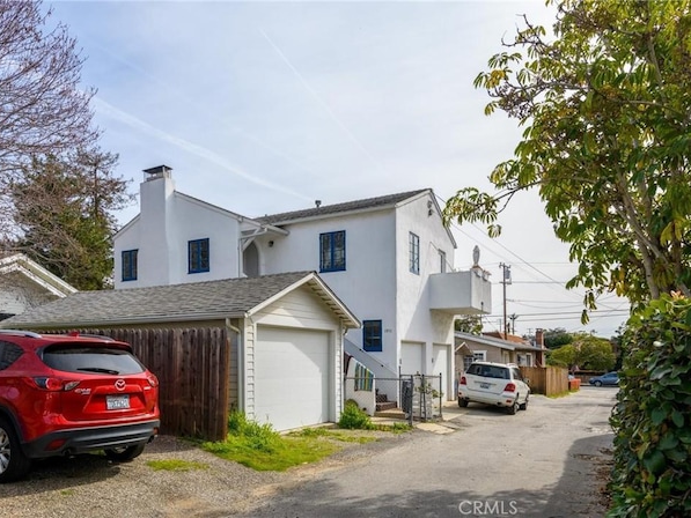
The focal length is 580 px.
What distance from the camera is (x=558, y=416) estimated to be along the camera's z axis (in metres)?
20.2

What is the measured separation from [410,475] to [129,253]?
62.1ft

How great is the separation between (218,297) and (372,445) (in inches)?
188

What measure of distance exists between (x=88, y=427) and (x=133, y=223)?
18681 mm

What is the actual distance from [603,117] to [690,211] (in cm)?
195

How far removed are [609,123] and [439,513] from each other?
5.16 meters

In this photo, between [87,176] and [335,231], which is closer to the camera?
[87,176]

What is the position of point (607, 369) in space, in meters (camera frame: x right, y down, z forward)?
(24.85, 10.51, 55.53)

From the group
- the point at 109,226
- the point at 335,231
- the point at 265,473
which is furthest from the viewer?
the point at 109,226

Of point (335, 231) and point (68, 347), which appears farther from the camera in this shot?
point (335, 231)

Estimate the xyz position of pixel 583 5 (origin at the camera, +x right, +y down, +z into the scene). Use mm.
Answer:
(3185, -3395, 7806)

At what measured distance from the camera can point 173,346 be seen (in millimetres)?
11478

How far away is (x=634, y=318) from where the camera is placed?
506 cm

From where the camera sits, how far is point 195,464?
9130 millimetres

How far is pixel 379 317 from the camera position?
19.9 meters

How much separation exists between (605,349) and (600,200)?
174ft

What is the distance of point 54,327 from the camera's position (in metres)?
14.6

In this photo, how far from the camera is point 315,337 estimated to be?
14.7 metres

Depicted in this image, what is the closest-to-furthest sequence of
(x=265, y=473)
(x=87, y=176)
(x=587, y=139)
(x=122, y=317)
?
(x=587, y=139) < (x=265, y=473) < (x=87, y=176) < (x=122, y=317)

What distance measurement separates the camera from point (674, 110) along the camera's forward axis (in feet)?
20.0

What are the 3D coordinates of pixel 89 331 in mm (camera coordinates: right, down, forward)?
(-5994, 1695, 13551)

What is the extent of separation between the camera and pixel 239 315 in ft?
38.3
